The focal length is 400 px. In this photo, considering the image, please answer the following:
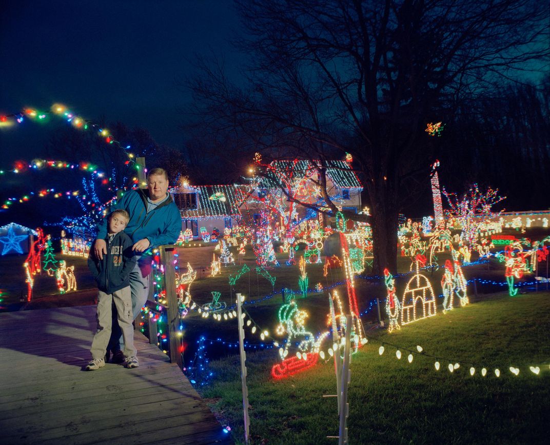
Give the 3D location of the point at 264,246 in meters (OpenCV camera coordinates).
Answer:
(-0.50, 1.16, 19.22)

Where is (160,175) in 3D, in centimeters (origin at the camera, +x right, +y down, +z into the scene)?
(-122, -50, 430)

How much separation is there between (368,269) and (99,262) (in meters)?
14.2

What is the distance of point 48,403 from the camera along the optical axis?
3580 millimetres

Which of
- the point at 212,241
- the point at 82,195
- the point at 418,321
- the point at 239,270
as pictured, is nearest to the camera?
the point at 418,321

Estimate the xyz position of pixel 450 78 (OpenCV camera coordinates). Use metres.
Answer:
(4.97, -4.08, 11.46)

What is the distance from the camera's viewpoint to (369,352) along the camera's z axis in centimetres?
683

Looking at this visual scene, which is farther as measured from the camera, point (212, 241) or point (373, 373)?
point (212, 241)

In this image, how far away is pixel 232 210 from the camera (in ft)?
124

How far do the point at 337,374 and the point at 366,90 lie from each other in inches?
451

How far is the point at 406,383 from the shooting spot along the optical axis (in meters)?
5.31

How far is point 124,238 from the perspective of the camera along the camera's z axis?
4.18 m

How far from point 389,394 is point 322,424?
1171 millimetres

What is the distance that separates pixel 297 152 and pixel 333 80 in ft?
8.44

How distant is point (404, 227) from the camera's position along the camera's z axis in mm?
33625

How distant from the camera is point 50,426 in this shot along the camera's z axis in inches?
125

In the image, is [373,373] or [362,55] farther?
[362,55]

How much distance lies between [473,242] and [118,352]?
21.6m

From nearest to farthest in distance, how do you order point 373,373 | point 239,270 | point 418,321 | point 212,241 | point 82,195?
point 373,373, point 418,321, point 239,270, point 82,195, point 212,241

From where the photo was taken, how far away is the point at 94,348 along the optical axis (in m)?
4.34

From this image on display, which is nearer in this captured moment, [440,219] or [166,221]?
[166,221]

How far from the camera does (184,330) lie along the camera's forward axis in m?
9.60

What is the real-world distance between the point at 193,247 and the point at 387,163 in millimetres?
22078
